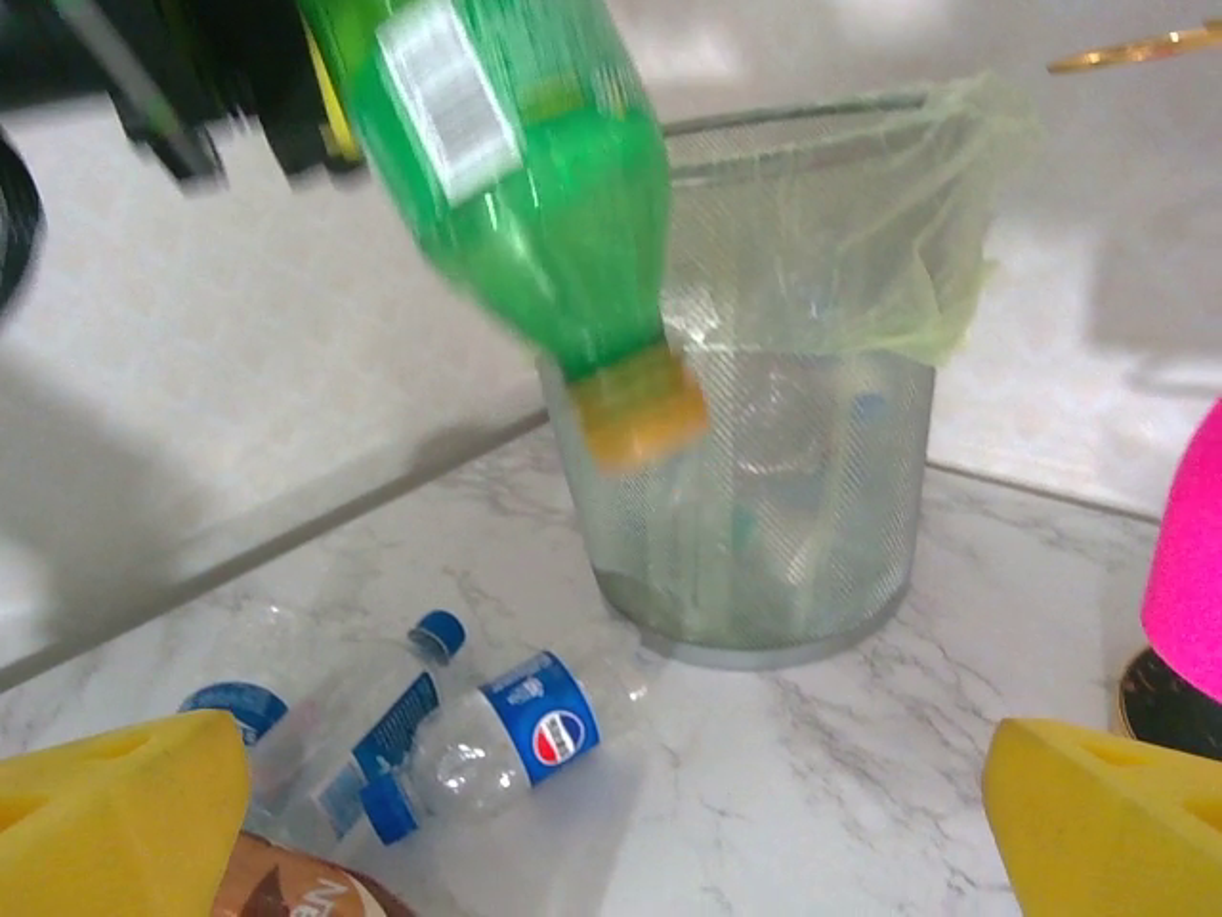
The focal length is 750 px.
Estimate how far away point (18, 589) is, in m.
0.581
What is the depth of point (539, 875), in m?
0.344
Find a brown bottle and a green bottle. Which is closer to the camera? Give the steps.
Brown bottle: at (270, 879), depth: about 29.2 cm
Green bottle: at (503, 115), depth: about 13.3 cm
Depths: 13.3 < 29.2
Answer: green bottle
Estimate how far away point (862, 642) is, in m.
0.444
